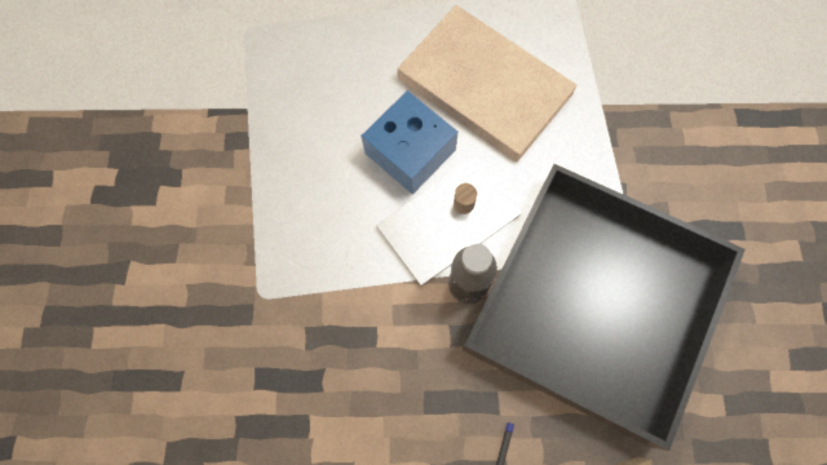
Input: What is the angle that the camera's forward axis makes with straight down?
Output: About 17°
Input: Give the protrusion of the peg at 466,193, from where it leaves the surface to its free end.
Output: About 4 cm
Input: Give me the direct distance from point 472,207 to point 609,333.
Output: About 22 cm
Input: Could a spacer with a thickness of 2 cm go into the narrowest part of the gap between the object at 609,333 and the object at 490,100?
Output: Yes
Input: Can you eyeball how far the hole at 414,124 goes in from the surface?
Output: About 2 cm
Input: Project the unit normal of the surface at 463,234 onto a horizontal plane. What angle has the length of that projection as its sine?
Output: About 0°
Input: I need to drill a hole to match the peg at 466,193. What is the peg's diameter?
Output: About 3 cm
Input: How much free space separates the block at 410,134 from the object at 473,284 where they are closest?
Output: About 11 cm
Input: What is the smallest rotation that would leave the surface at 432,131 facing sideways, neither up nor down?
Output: About 88°
